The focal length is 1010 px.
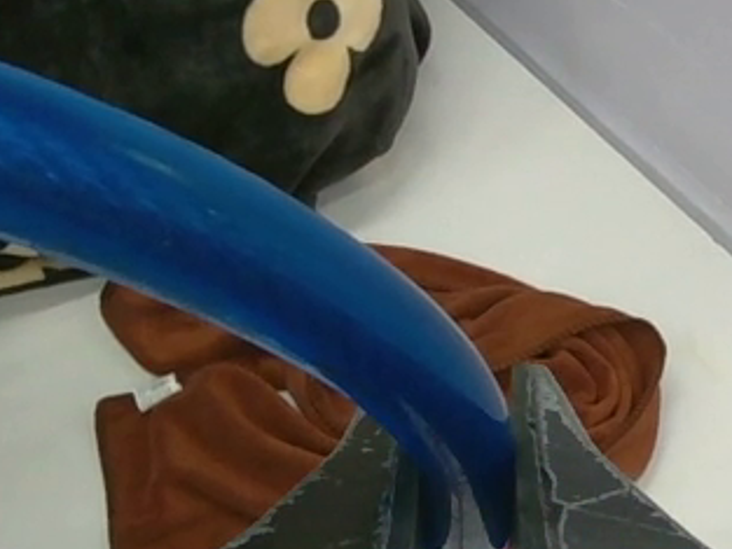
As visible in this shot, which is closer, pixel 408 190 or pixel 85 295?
pixel 85 295

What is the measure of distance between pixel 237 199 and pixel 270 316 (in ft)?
0.035

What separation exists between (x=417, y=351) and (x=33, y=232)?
0.036 meters

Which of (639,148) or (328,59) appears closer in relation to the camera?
(328,59)

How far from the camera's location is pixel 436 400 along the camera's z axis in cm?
10.0

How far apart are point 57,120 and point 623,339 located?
534 millimetres

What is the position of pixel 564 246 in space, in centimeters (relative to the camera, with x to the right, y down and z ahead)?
(13.9, -2.0, 69.2)

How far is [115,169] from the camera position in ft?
0.263

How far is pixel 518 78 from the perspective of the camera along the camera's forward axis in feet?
2.709

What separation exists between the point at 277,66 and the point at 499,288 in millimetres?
188

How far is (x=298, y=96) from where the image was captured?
0.611 metres

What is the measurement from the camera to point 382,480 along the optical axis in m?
0.099

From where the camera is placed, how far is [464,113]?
2.577ft

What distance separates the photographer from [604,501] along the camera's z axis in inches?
3.58

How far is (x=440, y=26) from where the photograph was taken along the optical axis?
0.865m

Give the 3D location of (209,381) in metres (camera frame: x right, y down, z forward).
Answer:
(-0.081, 0.057, 0.552)

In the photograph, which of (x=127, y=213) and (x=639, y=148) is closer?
(x=127, y=213)
